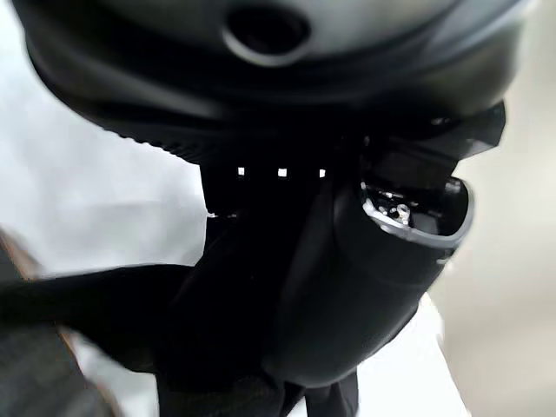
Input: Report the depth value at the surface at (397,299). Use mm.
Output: It's about 64mm away.
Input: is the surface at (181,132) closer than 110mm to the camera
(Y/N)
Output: Y
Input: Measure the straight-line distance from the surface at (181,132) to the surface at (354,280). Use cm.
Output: The distance is about 5.4cm.
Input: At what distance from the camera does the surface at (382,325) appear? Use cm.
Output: 6.9cm.
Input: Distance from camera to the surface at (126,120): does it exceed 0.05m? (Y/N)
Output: Y
